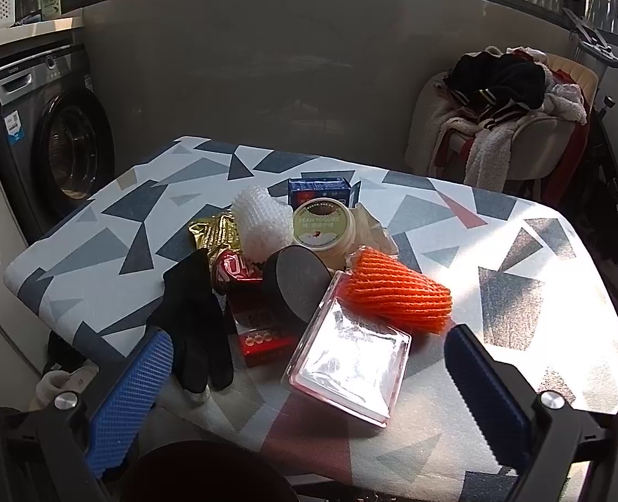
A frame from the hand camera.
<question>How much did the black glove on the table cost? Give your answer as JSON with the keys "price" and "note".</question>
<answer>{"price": null, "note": "I can't tell the price from the photo"}</answer>
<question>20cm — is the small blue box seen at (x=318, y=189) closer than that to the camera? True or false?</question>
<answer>false</answer>
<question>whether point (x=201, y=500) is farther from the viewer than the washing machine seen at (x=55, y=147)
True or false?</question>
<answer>false</answer>
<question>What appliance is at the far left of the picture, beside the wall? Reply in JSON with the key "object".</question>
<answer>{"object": "washing machine"}</answer>
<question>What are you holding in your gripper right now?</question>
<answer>Nothing, the gripper is empty.</answer>
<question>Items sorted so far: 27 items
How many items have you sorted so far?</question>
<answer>I have sorted 27 items so far.</answer>
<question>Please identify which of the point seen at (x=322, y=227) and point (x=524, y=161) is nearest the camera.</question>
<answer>point seen at (x=322, y=227)</answer>
